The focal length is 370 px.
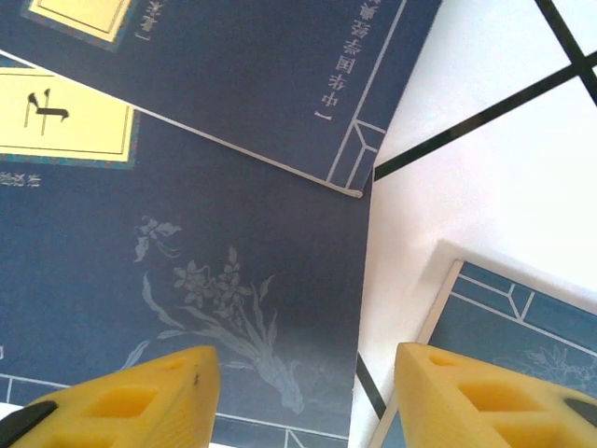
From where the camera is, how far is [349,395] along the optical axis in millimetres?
114

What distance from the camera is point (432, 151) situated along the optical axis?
0.379 feet

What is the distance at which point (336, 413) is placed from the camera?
4.53 inches

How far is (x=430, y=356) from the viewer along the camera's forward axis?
8.1 centimetres

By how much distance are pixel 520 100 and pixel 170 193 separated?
0.368ft

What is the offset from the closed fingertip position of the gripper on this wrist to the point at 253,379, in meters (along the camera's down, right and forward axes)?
(0.014, -0.016, 0.023)

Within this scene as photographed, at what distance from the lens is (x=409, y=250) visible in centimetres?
11.7

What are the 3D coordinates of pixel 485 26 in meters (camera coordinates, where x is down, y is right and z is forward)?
(-0.062, 0.058, 0.112)

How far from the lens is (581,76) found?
108 millimetres

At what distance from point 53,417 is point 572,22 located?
160 mm

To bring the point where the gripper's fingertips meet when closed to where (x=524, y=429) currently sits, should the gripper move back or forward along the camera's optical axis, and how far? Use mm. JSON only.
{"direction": "back", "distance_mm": 36}

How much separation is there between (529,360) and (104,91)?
15.6 cm

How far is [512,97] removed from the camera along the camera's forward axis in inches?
4.39

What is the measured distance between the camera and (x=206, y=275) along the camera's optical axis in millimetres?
117

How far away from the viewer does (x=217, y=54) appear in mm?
117

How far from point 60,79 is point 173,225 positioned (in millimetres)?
66

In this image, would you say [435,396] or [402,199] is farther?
[402,199]

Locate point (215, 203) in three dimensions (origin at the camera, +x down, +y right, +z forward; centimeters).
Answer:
(-0.8, -2.6, 11.6)

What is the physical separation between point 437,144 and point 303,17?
0.188 feet

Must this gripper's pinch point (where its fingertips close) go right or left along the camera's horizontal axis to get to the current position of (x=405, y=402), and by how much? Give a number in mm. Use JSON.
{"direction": "right", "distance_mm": 23}

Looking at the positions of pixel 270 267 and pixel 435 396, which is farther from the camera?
pixel 270 267

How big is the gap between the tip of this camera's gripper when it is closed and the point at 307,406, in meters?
0.031

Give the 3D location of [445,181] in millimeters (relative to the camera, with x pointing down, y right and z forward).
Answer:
(-15, 46, 115)

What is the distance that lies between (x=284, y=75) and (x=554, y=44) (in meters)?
0.081
